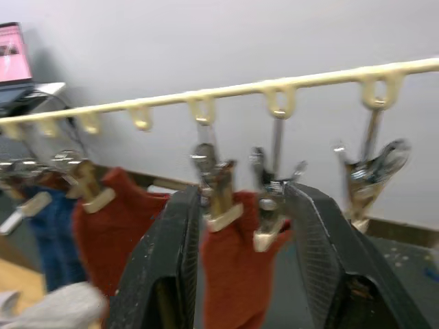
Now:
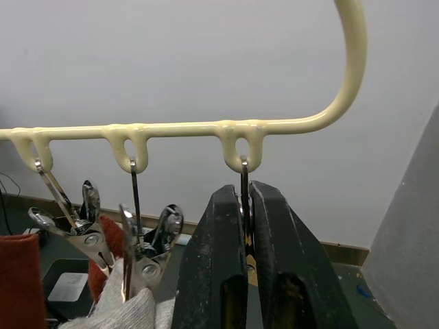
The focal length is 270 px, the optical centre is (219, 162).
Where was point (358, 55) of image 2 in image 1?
moved
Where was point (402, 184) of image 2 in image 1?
out of view
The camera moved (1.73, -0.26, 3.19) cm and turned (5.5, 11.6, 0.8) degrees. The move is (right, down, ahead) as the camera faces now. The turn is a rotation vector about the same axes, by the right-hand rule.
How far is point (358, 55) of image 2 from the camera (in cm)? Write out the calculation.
Same point in image 1: it moved, so can't triangulate
Depth by eye ≈ 8.4 cm
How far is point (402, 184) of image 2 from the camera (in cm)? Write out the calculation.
Same point in image 1: out of view, so can't triangulate
Depth by eye ≈ 82.4 cm
